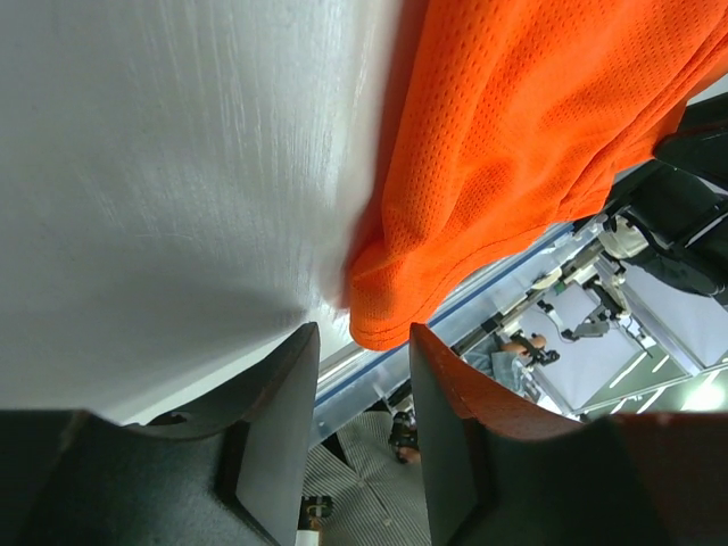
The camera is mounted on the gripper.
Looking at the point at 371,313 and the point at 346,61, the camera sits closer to the point at 346,61.
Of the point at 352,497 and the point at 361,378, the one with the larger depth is the point at 352,497.
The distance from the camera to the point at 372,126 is 3.1 inches.
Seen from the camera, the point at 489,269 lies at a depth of 12.9 inches.
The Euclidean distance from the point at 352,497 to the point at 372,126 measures 39.7 inches.
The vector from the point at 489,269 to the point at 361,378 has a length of 5.0 inches.
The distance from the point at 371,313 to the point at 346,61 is 3.8 inches.
